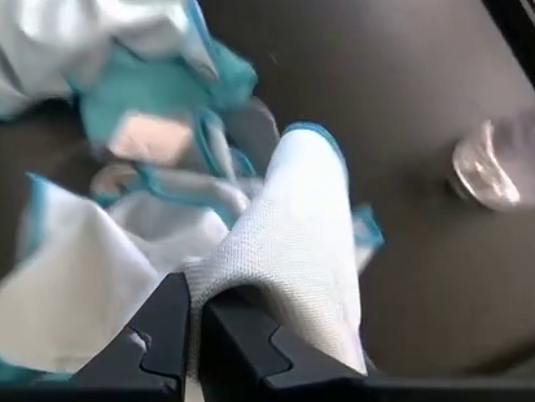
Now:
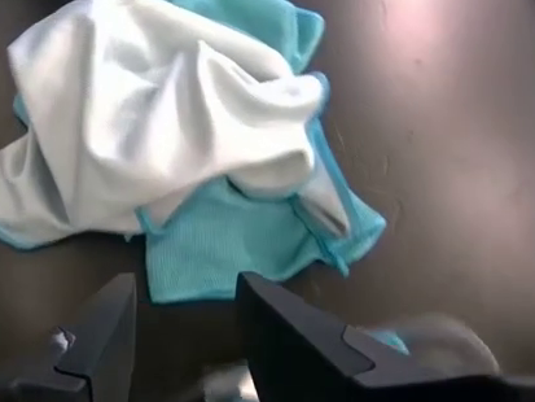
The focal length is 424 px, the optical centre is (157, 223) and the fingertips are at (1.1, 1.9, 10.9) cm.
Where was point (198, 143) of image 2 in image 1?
[89, 15]
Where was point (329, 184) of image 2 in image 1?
[200, 44]
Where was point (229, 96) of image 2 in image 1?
out of view
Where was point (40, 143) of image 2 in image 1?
out of view
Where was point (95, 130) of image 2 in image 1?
[23, 16]
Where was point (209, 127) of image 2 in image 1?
[94, 3]
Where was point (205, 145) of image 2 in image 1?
[93, 14]
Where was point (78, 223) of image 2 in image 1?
[27, 89]
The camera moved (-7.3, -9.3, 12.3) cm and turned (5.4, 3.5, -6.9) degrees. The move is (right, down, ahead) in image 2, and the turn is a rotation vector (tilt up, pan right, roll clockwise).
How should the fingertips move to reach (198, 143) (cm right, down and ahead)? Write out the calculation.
Match in image 1: (89, 15)
Lens distortion: small
With the camera's turn undone = (89, 15) rotated by (-5.4, -3.5, 6.9) degrees = (88, 53)
Shift in x = 88 - 198 = -110 px
Pixels from centre = 88 - 157 = -69 px
Depth = (focal length * move right - pixels from centre * move ahead) / shift = (424 * (-7.3) - (-69) * 12.3) / (-110) = (-3095.2 - (-848.7)) / (-110) = -2246.5 / (-110) = 20.4 cm
Right of the camera = (x - centre x) * depth / focal length = (198 - 157) * 20.4 / 424 = 2.0 cm
Down from the camera = (y - centre y) * depth / focal length = (143 - 223) * 20.4 / 424 = -3.8 cm
Offset = (right, down, depth) - fingertips = (2.0, -3.8, 20.4) - (1.1, 1.9, 10.9) = (0.9, -5.7, 9.5) cm
Between the fingers? no
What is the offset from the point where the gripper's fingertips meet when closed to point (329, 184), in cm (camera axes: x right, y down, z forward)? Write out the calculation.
Match in image 1: (200, 44)
Lens distortion: small
With the camera's turn undone = (200, 44) rotated by (-5.4, -3.5, 6.9) degrees = (191, 95)
Shift in x = 191 - 329 = -138 px
Pixels from centre = 191 - 157 = 34 px
Depth = (focal length * move right - pixels from centre * move ahead) / shift = (424 * (-7.3) - 34 * 12.3) / (-138) = (-3095.2 - 418.2) / (-138) = -3513.4 / (-138) = 25.5 cm
Right of the camera: about 10.5 cm
Down from the camera: about -2.3 cm
Offset = (right, down, depth) - fingertips = (10.5, -2.3, 25.5) - (1.1, 1.9, 10.9) = (9.4, -4.2, 14.6) cm
Between the fingers? no
